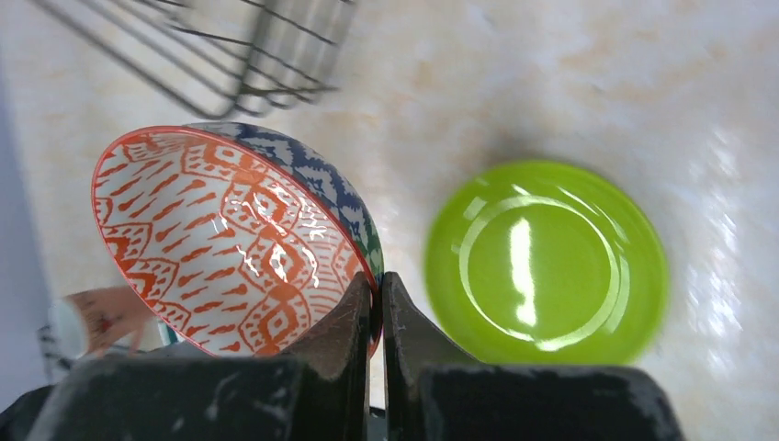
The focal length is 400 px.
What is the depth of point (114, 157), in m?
0.14
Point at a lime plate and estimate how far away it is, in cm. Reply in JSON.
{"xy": [547, 266], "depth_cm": 26.3}
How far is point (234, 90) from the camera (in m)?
0.37
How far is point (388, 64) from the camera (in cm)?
29.9
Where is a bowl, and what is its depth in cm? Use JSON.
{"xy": [239, 259], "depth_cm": 18.1}
